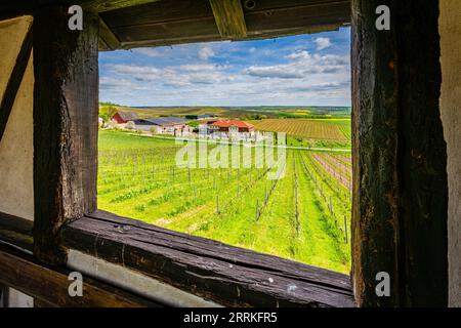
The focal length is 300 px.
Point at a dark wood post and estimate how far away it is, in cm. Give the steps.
Pixel: (64, 125)
Endpoints: (57, 262), (66, 6)
Span in the image = √((66 − 57)² + (262 − 6)²) = 256 px
Actual span ≈ 100.8 cm
Depth = focal length × actual span ÷ span in the image = 300 × 100.8 ÷ 256 = 118.1 cm
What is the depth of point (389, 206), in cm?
81.6
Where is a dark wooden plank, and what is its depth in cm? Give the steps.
Pixel: (208, 264)
Endpoints: (63, 230), (351, 301)
Span in the image = √((351 − 63)² + (301 − 230)²) = 297 px
Actual span ≈ 102.0 cm
Depth = focal length × actual span ÷ span in the image = 300 × 102.0 ÷ 297 = 103.0 cm
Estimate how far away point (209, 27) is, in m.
1.252
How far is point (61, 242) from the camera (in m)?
1.188
